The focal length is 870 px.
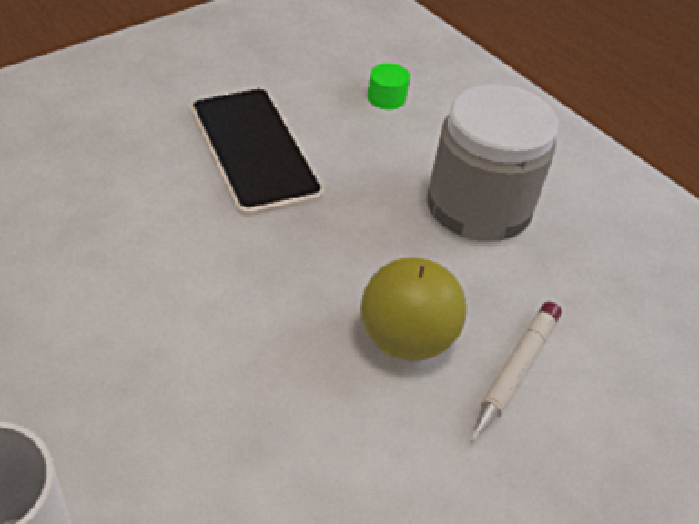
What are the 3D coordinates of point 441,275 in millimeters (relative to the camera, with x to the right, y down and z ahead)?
(58, 9, 579)

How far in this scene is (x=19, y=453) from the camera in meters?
0.441

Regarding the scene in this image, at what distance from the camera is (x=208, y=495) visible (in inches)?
20.52

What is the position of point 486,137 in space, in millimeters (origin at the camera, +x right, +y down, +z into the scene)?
(95, -88, 631)

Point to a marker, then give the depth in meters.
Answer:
(517,366), 0.595 meters

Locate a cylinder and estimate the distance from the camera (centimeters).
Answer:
[388,86], 78.2 centimeters

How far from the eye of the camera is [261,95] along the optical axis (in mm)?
786

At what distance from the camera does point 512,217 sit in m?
0.673

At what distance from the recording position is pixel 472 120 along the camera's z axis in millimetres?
642

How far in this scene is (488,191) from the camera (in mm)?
650

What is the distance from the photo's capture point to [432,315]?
1.851 feet

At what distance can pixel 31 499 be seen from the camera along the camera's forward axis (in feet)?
1.567

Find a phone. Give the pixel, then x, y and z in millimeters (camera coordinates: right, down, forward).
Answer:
(255,151), at (-80, -93, 732)
